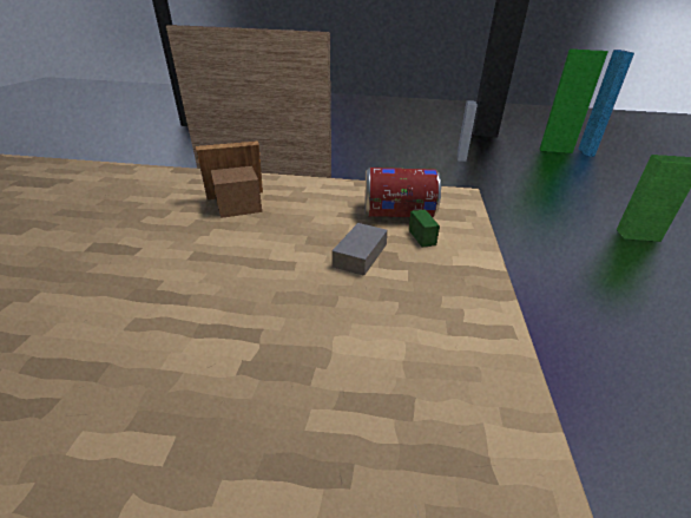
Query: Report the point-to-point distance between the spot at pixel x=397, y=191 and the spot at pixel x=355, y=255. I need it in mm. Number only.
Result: 145
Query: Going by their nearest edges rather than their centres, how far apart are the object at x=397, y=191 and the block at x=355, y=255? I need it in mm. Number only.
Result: 45
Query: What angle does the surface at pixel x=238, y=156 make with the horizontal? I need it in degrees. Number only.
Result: 77
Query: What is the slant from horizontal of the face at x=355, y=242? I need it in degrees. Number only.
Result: 0
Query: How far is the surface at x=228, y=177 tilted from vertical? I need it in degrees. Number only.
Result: 89
